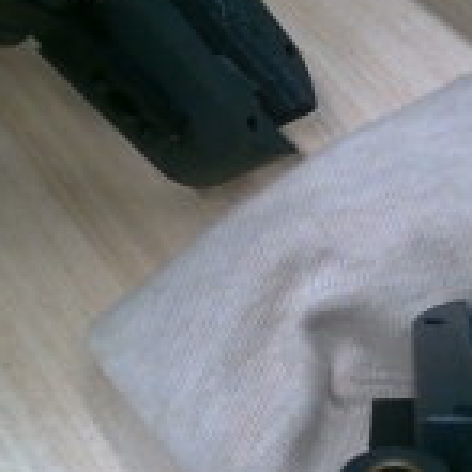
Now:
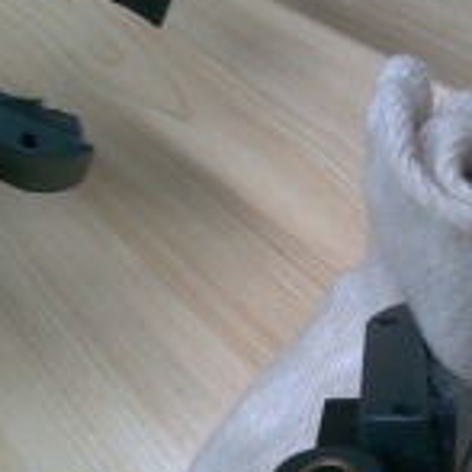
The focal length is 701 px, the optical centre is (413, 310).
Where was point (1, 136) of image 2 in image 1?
moved
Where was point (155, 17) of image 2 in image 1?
out of view
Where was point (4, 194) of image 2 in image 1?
out of view
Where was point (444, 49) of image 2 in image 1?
out of view
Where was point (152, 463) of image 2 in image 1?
out of view
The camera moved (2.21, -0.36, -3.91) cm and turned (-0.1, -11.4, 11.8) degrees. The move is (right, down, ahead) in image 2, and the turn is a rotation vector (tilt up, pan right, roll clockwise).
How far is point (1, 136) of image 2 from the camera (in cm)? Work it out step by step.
Match in image 1: it moved, so can't triangulate
Depth by eye ≈ 13.7 cm
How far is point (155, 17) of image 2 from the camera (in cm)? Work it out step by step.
Match in image 1: out of view, so can't triangulate
Depth by eye ≈ 17.6 cm
